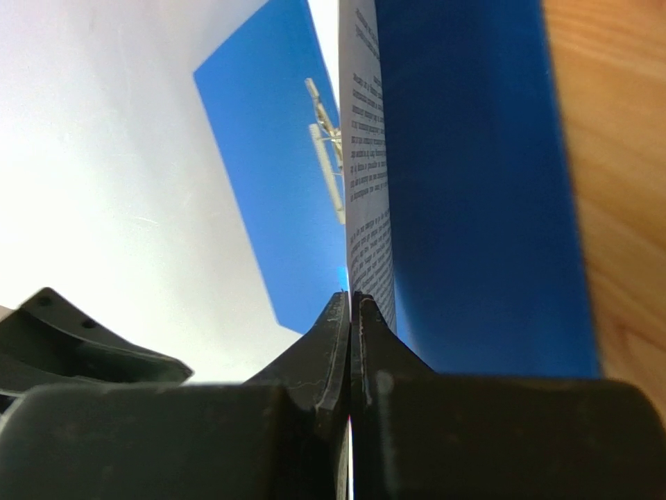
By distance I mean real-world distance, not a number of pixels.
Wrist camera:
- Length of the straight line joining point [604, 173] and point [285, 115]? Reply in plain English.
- distance from point [604, 173] to point [285, 115] is roughly 32.0 cm
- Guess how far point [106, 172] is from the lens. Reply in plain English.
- The depth of point [106, 172] is 57.8 cm.
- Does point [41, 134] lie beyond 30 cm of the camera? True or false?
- True
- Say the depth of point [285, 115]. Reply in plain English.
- Point [285, 115] has a depth from the camera of 37.9 cm.
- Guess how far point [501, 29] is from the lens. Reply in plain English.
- The range from the camera to point [501, 29] is 10.7 cm.
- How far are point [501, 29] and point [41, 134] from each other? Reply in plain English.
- The 3D distance between point [501, 29] and point [41, 134] comes to 57.9 cm.
